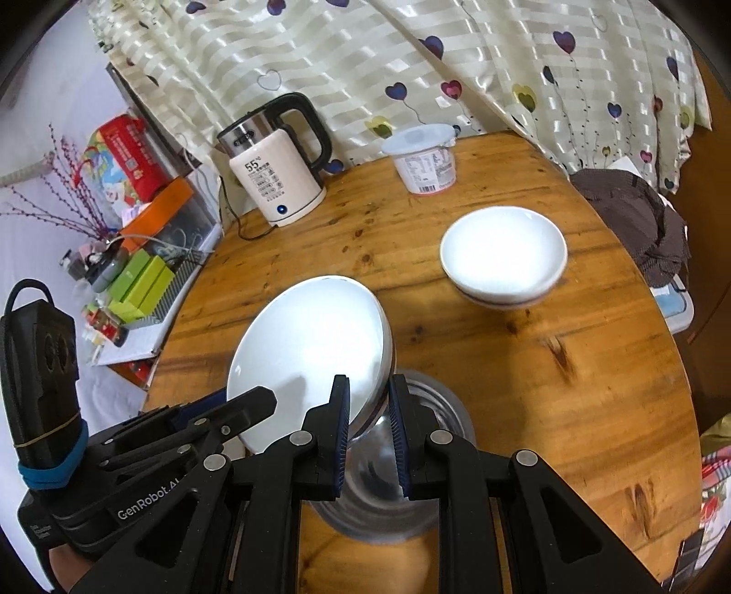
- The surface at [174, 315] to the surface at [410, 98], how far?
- About 751 mm
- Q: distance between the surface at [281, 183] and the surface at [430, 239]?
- About 309 mm
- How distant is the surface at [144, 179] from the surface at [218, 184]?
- About 262 mm
